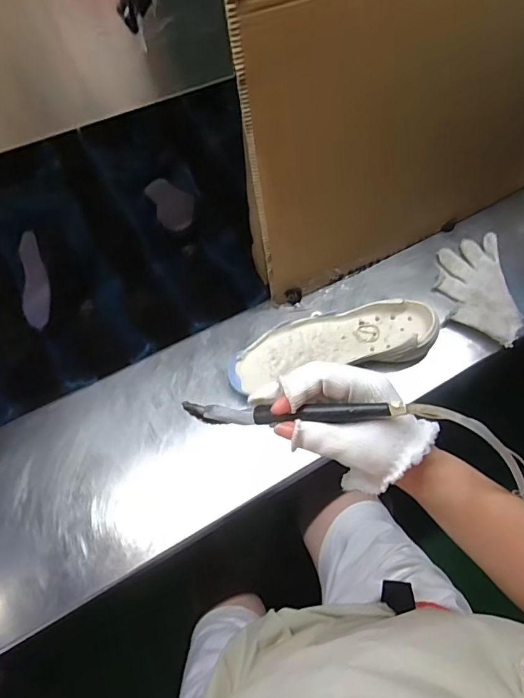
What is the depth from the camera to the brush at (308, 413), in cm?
33.3
